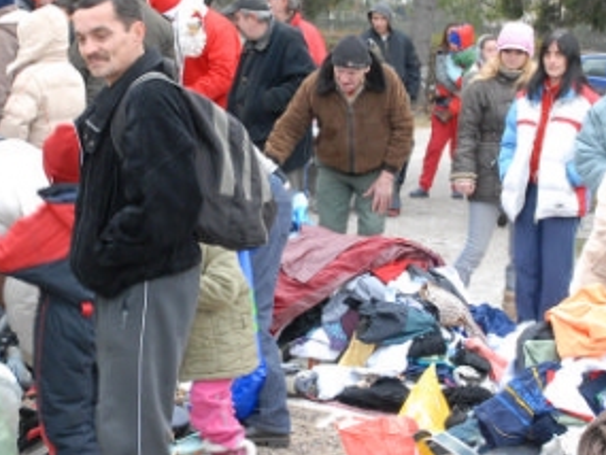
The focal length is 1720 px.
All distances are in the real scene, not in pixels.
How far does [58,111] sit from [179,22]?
1.84m

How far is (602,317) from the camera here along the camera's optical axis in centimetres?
682

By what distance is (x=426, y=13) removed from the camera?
27519 mm

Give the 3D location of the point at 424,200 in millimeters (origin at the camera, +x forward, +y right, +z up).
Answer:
(15833, 1104, 242)

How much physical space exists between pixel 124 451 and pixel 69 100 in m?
3.82

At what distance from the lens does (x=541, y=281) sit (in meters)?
8.90

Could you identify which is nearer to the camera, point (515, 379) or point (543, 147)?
point (515, 379)

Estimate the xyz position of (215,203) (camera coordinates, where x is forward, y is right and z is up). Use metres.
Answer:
(5.22, -0.26, 0.07)

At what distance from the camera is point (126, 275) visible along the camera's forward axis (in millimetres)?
5161

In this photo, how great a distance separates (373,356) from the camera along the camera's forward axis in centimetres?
818

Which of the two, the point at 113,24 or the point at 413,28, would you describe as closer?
the point at 113,24

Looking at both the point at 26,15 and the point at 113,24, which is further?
the point at 26,15

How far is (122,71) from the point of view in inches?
206

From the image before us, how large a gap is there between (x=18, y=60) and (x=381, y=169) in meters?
2.19

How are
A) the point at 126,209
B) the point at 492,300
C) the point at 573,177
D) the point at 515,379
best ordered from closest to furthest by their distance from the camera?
the point at 126,209 < the point at 515,379 < the point at 573,177 < the point at 492,300

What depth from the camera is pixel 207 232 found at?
5211mm

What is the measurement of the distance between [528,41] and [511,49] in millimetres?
106

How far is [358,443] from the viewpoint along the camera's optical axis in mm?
6001

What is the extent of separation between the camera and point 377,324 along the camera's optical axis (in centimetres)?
816

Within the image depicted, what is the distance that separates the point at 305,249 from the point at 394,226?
17.3ft

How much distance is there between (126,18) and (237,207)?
66 cm

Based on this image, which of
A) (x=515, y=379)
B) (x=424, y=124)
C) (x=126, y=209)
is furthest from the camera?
(x=424, y=124)

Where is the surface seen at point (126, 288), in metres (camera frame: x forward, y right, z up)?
(5.20, -0.53, -0.18)
